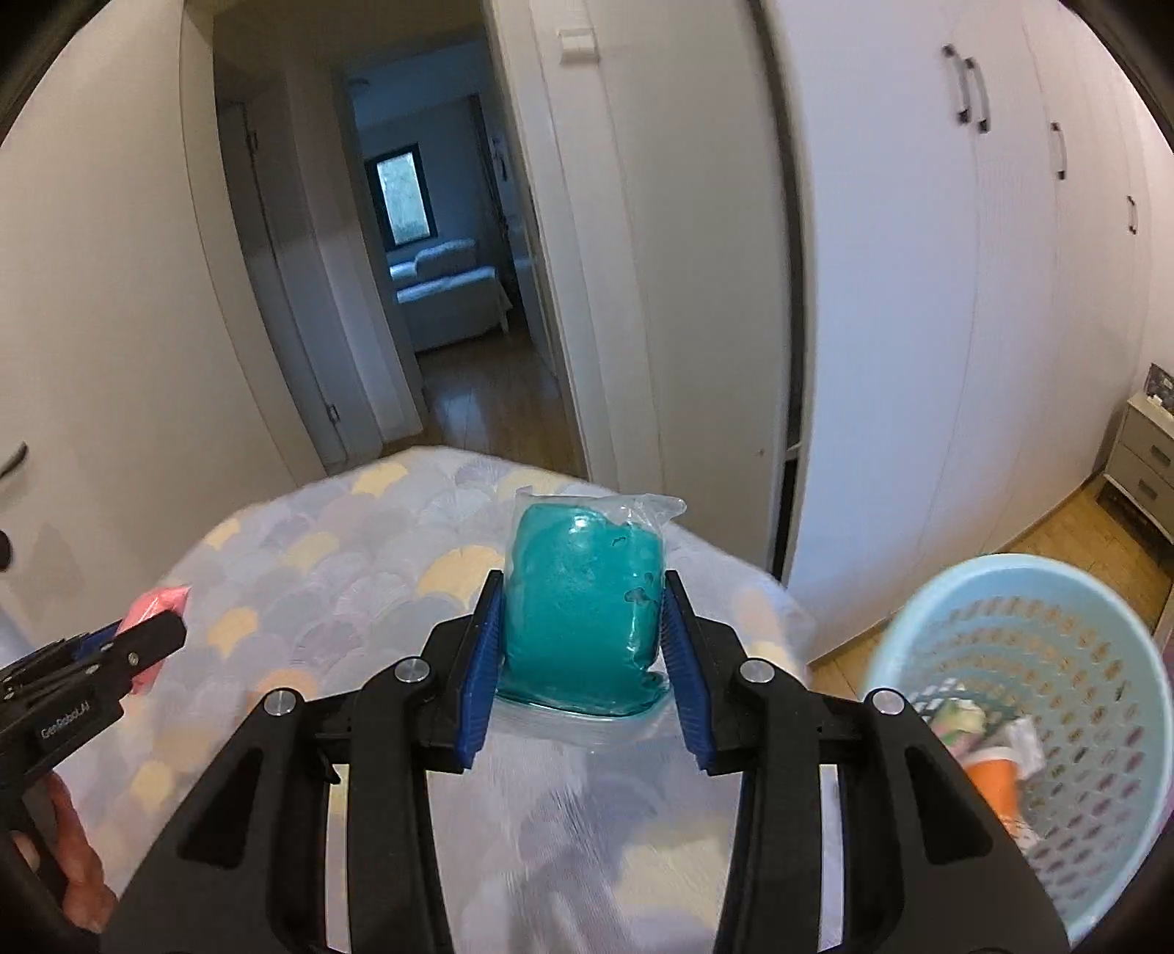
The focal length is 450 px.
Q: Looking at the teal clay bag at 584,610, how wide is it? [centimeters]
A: It's about 4.0 centimeters across.
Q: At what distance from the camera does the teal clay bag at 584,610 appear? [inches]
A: 4.2 inches or so.
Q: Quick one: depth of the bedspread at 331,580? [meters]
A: The bedspread at 331,580 sits about 0.278 meters away.
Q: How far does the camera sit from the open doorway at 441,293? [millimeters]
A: 3286 millimeters or so.
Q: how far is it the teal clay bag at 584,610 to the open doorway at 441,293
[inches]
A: approx 145.8 inches
